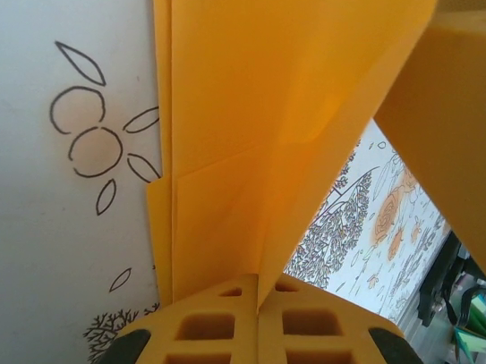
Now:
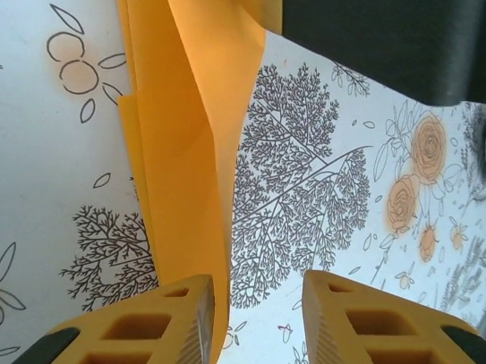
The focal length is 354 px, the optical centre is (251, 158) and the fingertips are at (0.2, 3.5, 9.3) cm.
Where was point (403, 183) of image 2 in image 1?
[392, 196]
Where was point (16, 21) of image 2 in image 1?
out of view
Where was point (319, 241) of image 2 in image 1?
[319, 270]
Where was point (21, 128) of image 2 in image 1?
[11, 243]
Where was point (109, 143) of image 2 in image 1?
[132, 232]
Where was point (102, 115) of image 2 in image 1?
[125, 198]
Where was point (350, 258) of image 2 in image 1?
[339, 278]
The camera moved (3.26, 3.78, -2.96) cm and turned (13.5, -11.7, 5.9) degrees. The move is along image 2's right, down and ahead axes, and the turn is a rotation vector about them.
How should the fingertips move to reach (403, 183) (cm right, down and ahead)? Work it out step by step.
Match in image 1: (392, 196)
Lens distortion: small
With the camera's turn undone = (392, 196) rotated by (-13.5, 11.7, -5.9) degrees = (504, 272)
Shift in x = 504 − 403 = 101 px
Pixels from centre = 504 − 251 = 253 px
Depth = (focal length × move right − pixels from centre × move ahead) / shift = (354 × 3.26 − 253 × (-2.96)) / 101 = (1154.04 − (-748.88)) / 101 = 1902.92 / 101 = 18.8 cm
Right of the camera = (x − centre x) × depth / focal length = (403 − 251) × 18.8 / 354 = 8.1 cm
Down from the camera = (y − centre y) × depth / focal length = (183 − 158) × 18.8 / 354 = 1.3 cm
Offset = (right, down, depth) − fingertips = (8.1, 1.3, 18.8) − (0.2, 3.5, 9.3) = (7.9, -2.2, 9.5) cm
Between the fingers? no
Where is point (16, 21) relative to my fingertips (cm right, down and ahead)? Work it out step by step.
Match in image 1: out of view, so can't triangulate
Estimated depth ≈ 8.5 cm
Right of the camera = (x − centre x) × depth / focal length = (16 − 251) × 8.5 / 354 = -5.6 cm
Down from the camera = (y − centre y) × depth / focal length = (21 − 158) × 8.5 / 354 = -3.3 cm
Offset = (right, down, depth) − fingertips = (-5.6, -3.3, 8.5) − (0.2, 3.5, 9.3) = (-5.8, -6.8, -0.8) cm
Between the fingers? no
